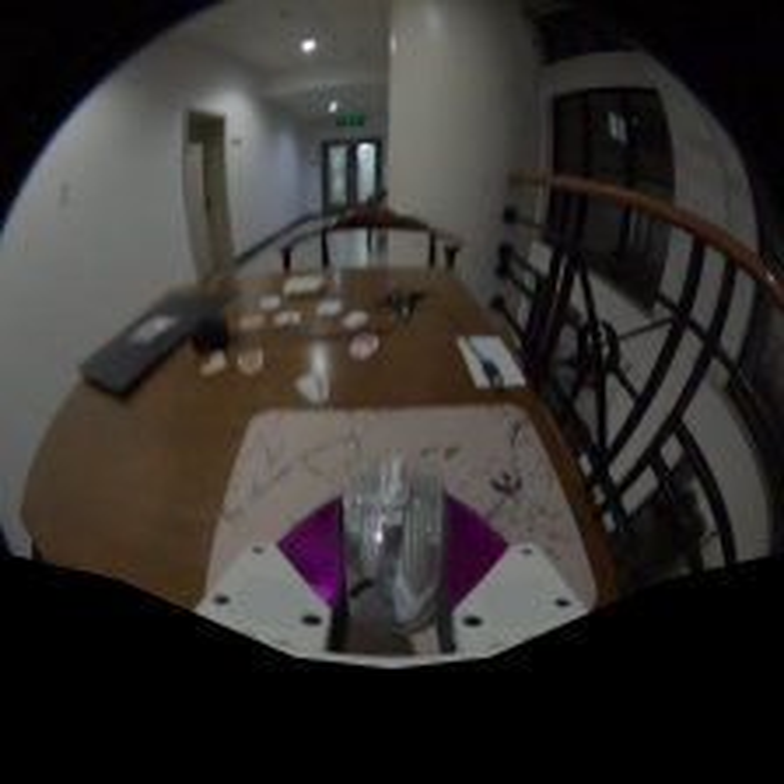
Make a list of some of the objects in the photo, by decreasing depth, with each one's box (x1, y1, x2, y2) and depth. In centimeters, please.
1. wooden chair: [280, 200, 462, 273]; 115.6 cm
2. small white card: [343, 312, 368, 329]; 43.3 cm
3. white paper sheet: [458, 336, 525, 388]; 37.6 cm
4. black round object: [192, 318, 231, 354]; 35.9 cm
5. black cable: [427, 308, 504, 388]; 32.5 cm
6. small white card: [294, 374, 329, 402]; 31.5 cm
7. marble-patterned placemat: [206, 406, 595, 606]; 24.1 cm

